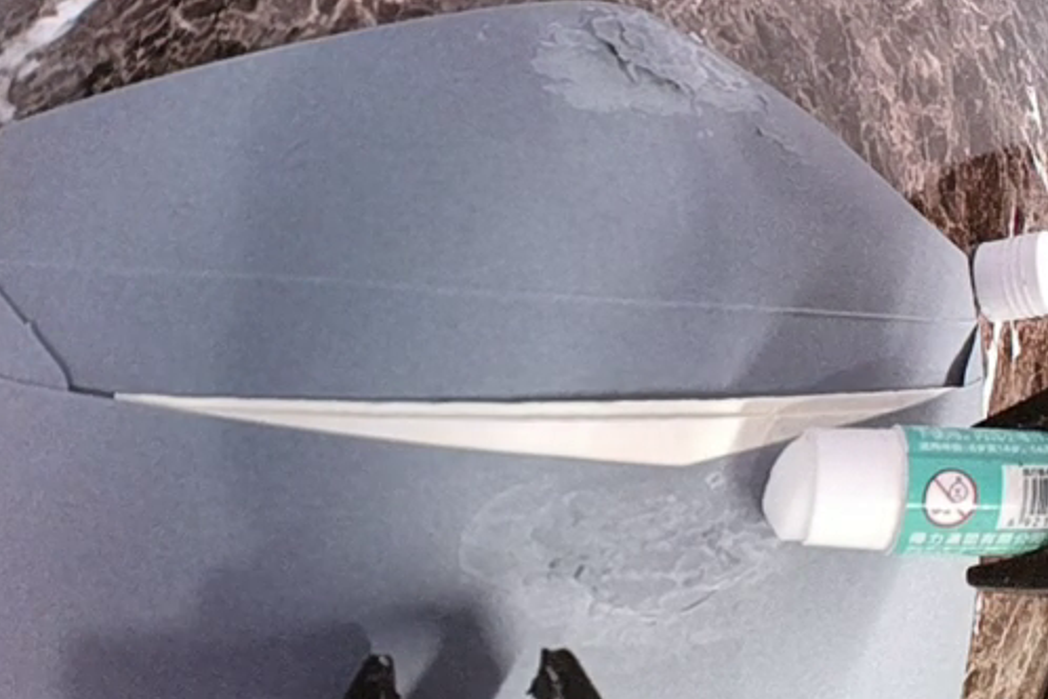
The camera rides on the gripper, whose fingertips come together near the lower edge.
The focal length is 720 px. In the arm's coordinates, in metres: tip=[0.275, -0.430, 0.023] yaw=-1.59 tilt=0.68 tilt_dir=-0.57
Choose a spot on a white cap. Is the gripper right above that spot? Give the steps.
White cap: at (1021, 281)
Spot straight below the gripper: (451, 667)
Offset right in the picture ≈ 0.160 m
Offset up in the picture ≈ 0.065 m
Picture right, in the arm's axes = (cos(yaw), sin(yaw)) = (cos(-1.59), sin(-1.59)) = (-0.019, -1.000)
Picture up, in the arm's axes = (-sin(yaw), cos(yaw)) = (1.000, -0.019)
Move = offset right · picture right + offset up · picture up = 0.160 · (-0.019, -1.000) + 0.065 · (1.000, -0.019) = (0.062, -0.161) m
New position = tip + move = (0.275, -0.430) + (0.062, -0.161) = (0.337, -0.591) m
Distance to move = √(0.062² + (-0.161)²) = 0.173 m
Lined up (within 0.02 m)? 0.173 ≥ 0.02, so no
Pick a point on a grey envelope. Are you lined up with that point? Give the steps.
Grey envelope: at (529, 201)
Spot straight below the gripper: (451, 667)
Offset right in the picture ≈ 0.014 m
Offset up in the picture ≈ 0.072 m
Picture right, in the arm's axes = (cos(yaw), sin(yaw)) = (cos(-1.59), sin(-1.59)) = (-0.019, -1.000)
Picture up, in the arm's axes = (-sin(yaw), cos(yaw)) = (1.000, -0.019)
Move = offset right · picture right + offset up · picture up = 0.014 · (-0.019, -1.000) + 0.072 · (1.000, -0.019) = (0.072, -0.015) m
New position = tip + move = (0.275, -0.430) + (0.072, -0.015) = (0.347, -0.445) m
Distance to move = √(0.072² + (-0.015)²) = 0.074 m
Lined up (within 0.02 m)? 0.074 ≥ 0.02, so no
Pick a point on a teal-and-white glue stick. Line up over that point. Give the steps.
Teal-and-white glue stick: at (931, 491)
Spot straight below the gripper: (451, 667)
Offset right in the picture ≈ 0.071 m
Offset up in the picture ≈ 0.022 m
Picture right, in the arm's axes = (cos(yaw), sin(yaw)) = (cos(-1.59), sin(-1.59)) = (-0.019, -1.000)
Picture up, in the arm's axes = (-sin(yaw), cos(yaw)) = (1.000, -0.019)
Move = offset right · picture right + offset up · picture up = 0.071 · (-0.019, -1.000) + 0.022 · (1.000, -0.019) = (0.021, -0.071) m
New position = tip + move = (0.275, -0.430) + (0.021, -0.071) = (0.296, -0.501) m
Distance to move = √(0.021² + (-0.071)²) = 0.074 m
Lined up before moving (within 0.02 m)? 0.074 ≥ 0.02, so no
